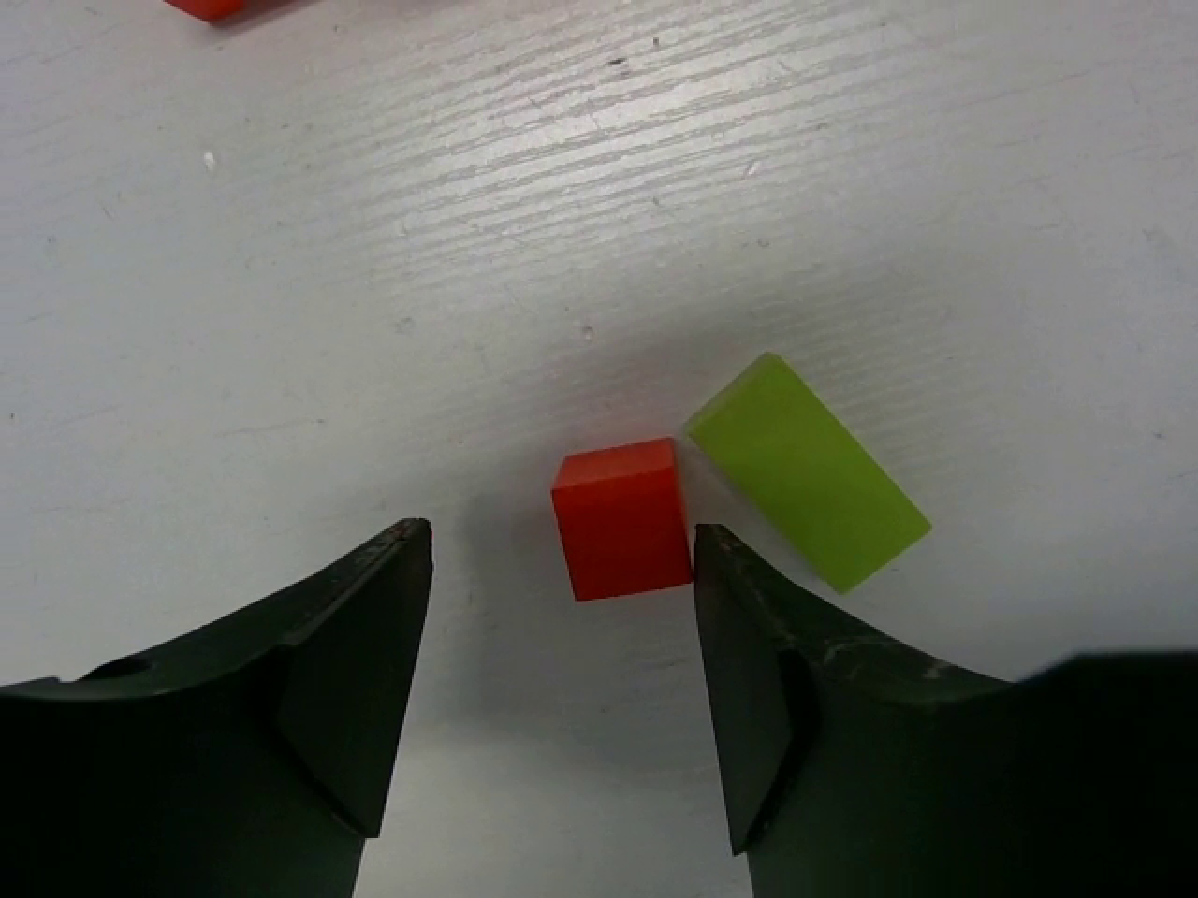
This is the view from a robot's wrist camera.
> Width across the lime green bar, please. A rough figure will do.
24mm.
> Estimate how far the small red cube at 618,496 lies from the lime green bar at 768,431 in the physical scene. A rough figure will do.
34mm.
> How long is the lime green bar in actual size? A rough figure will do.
51mm.
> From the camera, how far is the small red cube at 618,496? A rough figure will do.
145mm.
